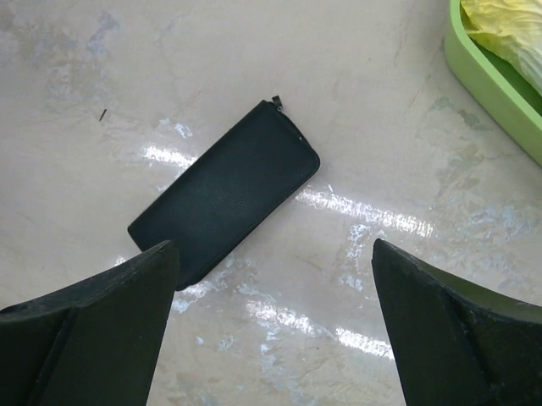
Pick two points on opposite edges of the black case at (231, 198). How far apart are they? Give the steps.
Real size ≈ 10.3 cm
Edge pixels: (196, 160), (256, 225)
Apparent size = √((256 − 196)² + (225 − 160)²) = 88 px
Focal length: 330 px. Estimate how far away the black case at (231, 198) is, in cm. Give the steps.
Distance from the camera = focal length × real size ÷ apparent size = 330 × 10.3 ÷ 88 = 38.6 cm
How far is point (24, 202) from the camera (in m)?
0.419
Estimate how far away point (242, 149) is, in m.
0.376
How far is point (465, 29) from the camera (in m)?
0.330
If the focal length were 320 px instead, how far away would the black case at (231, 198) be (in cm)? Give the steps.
Distance from the camera = focal length × real size ÷ apparent size = 320 × 10.3 ÷ 88 = 37.5 cm
